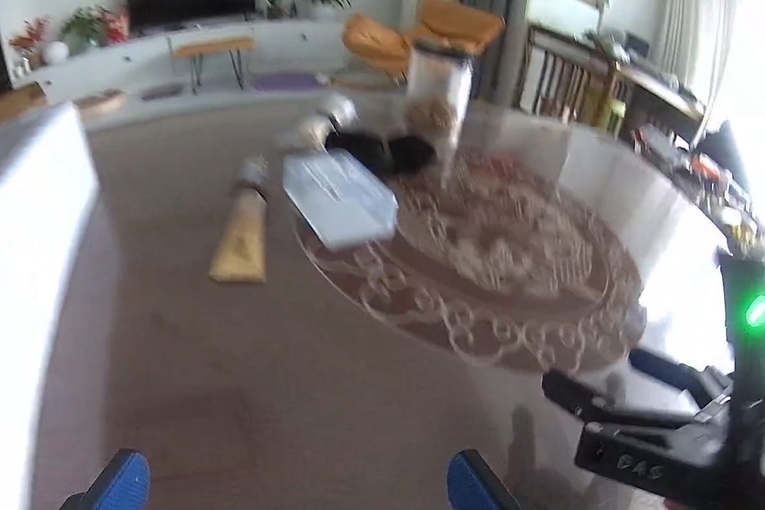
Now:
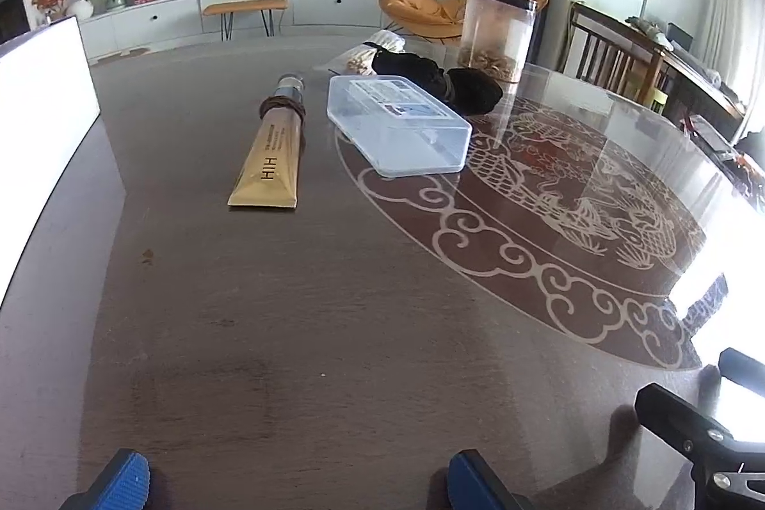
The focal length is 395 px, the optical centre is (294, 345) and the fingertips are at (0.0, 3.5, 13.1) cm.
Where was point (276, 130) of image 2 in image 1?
[244, 212]
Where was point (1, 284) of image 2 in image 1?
[38, 348]
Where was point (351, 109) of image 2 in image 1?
[302, 190]
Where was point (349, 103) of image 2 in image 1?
[301, 185]
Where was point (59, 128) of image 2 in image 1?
[68, 208]
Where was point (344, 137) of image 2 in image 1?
[297, 212]
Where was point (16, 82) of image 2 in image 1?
[37, 178]
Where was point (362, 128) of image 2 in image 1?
[311, 207]
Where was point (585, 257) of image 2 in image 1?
[491, 294]
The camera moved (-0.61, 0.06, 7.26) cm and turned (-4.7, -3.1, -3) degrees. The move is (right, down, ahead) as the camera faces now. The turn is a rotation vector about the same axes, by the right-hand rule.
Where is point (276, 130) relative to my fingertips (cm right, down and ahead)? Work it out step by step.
Same point in image 1: (244, 212)
Lens distortion: too large to triangulate
Depth: about 20.9 cm
Right of the camera: about -1.1 cm
Down from the camera: about -12.7 cm
From the fingertips = (right, down, depth) - fingertips = (-1.1, -12.7, 20.9) - (0.0, 3.5, 13.1) = (-1.1, -16.2, 7.8) cm
Would the fingertips close on that exact spot? no
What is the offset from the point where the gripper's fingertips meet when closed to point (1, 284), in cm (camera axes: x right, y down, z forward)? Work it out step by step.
Same point in image 1: (38, 348)
Lens distortion: too large to triangulate
Depth: about 15.9 cm
Right of the camera: about -15.0 cm
Down from the camera: about -3.1 cm
From the fingertips = (right, down, depth) - fingertips = (-15.0, -3.1, 15.9) - (0.0, 3.5, 13.1) = (-15.0, -6.6, 2.8) cm
Would the fingertips close on that exact spot? no
